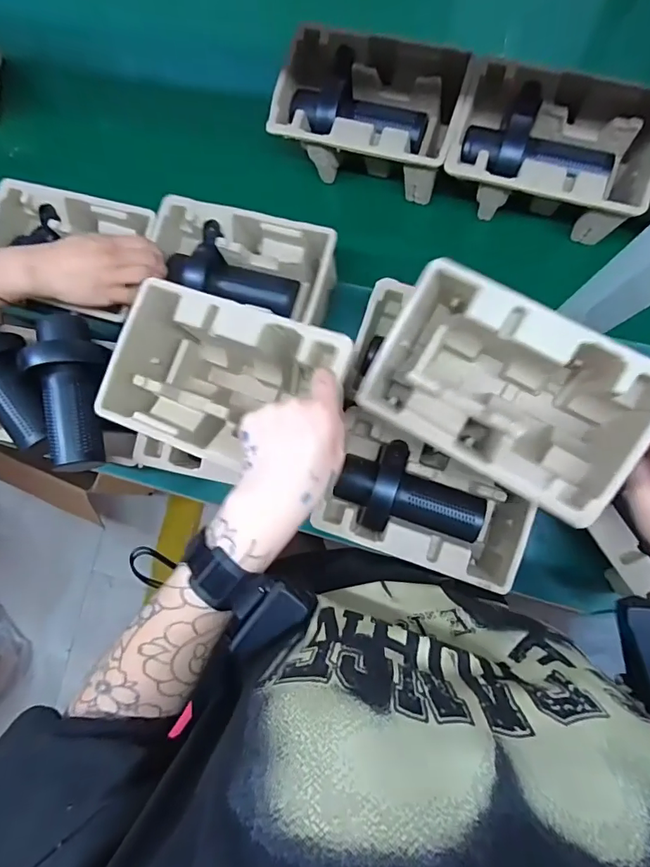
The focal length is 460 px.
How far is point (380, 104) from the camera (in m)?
0.545
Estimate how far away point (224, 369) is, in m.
0.405
